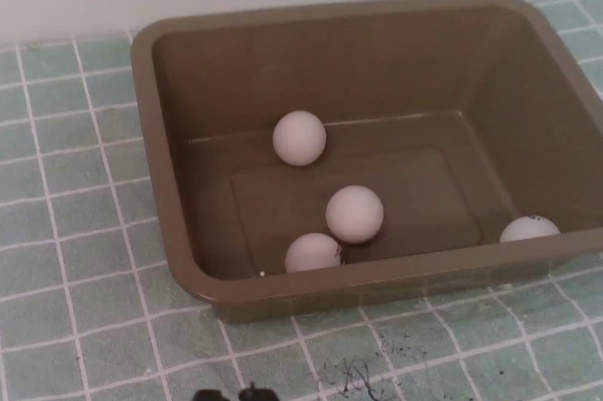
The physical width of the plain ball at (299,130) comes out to 3.9 centimetres.
